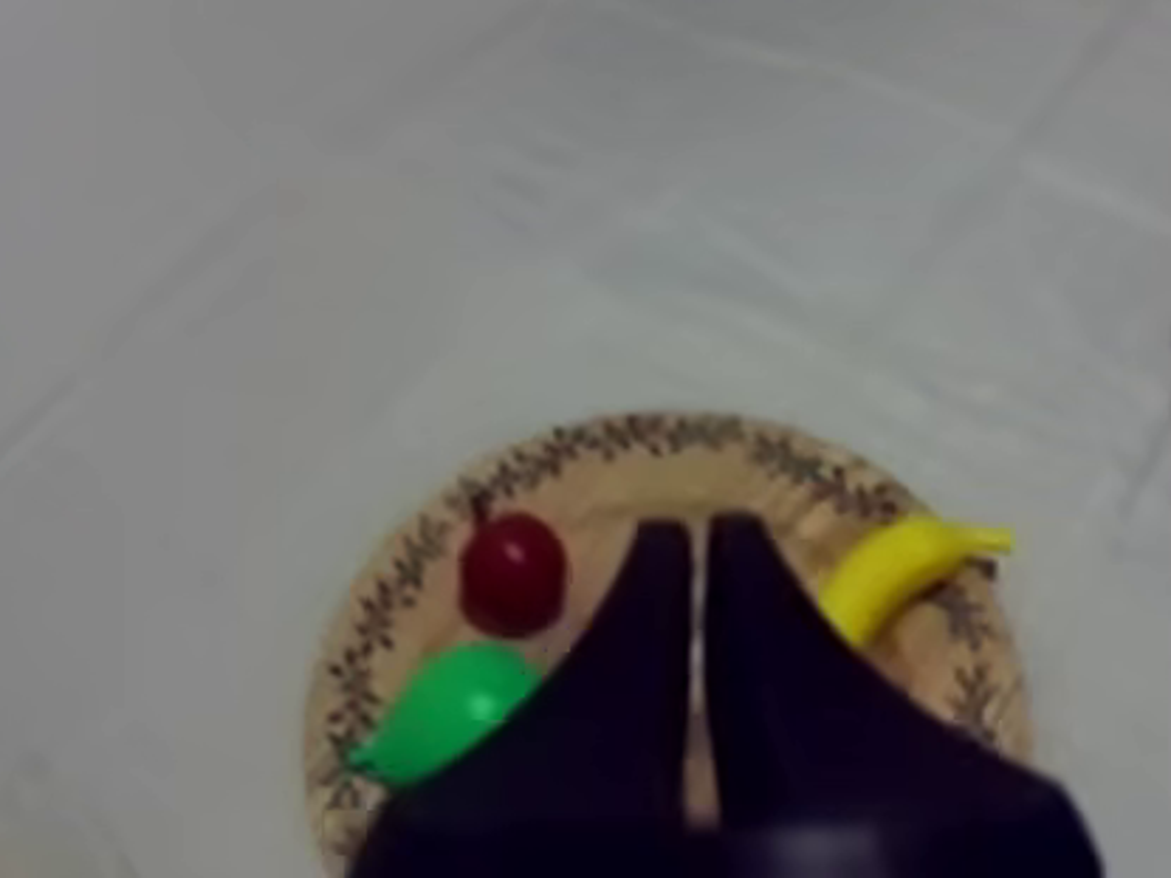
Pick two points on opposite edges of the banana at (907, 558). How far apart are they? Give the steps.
Physical size ≈ 3.6 cm
Opposite edges: (886, 527), (929, 590)
Size in pixels = √((929 − 886)² + (590 − 527)²) = 76 px
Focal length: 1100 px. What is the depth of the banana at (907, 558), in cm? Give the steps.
Depth = focal length × physical size ÷ size in pixels = 1100 × 3.6 ÷ 76 = 52.1 cm
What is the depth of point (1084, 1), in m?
0.830
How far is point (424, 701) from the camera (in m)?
0.436
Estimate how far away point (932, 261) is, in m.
0.653
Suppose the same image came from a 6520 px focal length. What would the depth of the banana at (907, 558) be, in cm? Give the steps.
Depth = focal length × physical size ÷ size in pixels = 6520 × 3.6 ÷ 76 = 308.8 cm
